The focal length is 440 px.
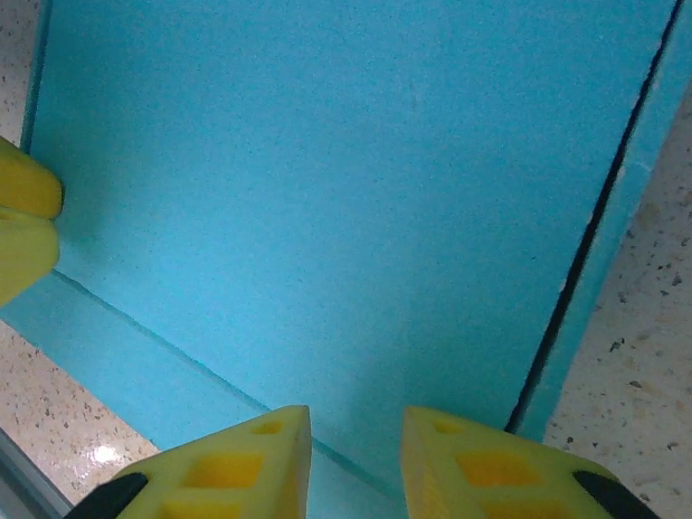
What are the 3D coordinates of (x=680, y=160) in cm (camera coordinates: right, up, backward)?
(7.1, 2.1, -9.1)

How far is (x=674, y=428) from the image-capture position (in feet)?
0.302

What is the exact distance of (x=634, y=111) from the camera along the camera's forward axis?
0.272 ft

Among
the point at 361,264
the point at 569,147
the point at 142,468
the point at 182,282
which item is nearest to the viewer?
the point at 142,468

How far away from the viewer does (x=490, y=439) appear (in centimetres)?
7.3

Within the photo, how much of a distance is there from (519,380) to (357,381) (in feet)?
0.125

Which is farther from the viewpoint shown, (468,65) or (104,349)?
(104,349)

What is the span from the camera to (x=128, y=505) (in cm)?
5.6

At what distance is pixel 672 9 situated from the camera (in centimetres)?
7.8

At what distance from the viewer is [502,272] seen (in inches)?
3.67

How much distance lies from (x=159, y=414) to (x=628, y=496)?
12.6 cm

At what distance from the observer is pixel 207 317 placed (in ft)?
0.429

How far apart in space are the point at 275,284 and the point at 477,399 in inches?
2.34

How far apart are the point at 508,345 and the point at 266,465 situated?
2.18 inches

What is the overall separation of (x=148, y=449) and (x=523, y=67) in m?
0.189

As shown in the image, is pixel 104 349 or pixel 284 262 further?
pixel 104 349

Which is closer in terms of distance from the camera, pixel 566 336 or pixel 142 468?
pixel 142 468

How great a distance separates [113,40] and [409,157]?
0.113m

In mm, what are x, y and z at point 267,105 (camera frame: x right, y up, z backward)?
(-22, 43, -122)

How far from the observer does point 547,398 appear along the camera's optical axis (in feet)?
0.301

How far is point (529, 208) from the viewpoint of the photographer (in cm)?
9.1

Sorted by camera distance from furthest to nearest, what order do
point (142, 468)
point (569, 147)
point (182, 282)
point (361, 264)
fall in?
1. point (182, 282)
2. point (361, 264)
3. point (569, 147)
4. point (142, 468)

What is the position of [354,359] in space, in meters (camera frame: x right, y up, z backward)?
(0.002, -0.025, -0.109)
